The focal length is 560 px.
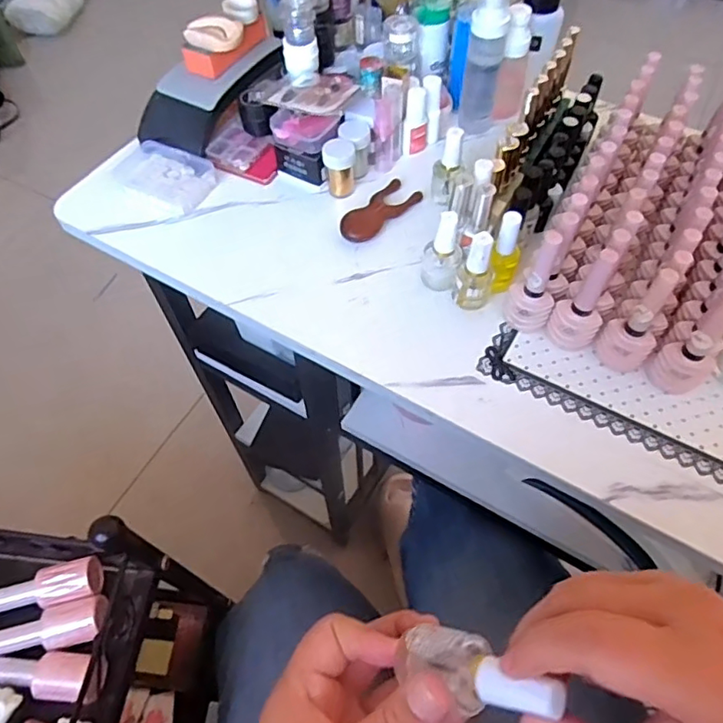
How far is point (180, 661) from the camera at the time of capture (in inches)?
25.52

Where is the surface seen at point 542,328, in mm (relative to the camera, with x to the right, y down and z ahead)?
(149, -27, 464)

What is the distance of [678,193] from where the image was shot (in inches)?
19.38

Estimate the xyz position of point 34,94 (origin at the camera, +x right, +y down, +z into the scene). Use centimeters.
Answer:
(-114.6, -93.6, 197.4)

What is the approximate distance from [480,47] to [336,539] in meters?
0.876

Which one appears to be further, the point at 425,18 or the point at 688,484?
the point at 425,18

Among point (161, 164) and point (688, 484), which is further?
point (161, 164)

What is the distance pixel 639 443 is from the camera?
1.356 feet

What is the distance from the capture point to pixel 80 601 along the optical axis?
1.414 feet

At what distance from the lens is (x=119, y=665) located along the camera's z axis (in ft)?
1.404

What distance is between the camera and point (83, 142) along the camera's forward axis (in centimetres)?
206.6

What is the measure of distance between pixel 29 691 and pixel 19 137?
2039 mm

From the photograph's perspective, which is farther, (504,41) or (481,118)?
(481,118)

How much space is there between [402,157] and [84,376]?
1.122 metres

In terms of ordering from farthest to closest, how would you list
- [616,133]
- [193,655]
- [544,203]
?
[193,655] > [544,203] > [616,133]

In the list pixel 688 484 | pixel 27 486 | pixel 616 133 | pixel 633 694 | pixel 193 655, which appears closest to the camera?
pixel 633 694

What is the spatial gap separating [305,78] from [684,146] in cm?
36.8

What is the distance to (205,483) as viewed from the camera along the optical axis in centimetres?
126.3

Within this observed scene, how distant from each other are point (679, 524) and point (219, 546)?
1.042 m

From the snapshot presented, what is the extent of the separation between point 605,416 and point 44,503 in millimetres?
1099

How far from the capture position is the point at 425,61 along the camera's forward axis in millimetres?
598

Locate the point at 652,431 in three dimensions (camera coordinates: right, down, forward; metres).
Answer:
(0.216, 0.052, 0.417)

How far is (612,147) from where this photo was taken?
0.435 meters
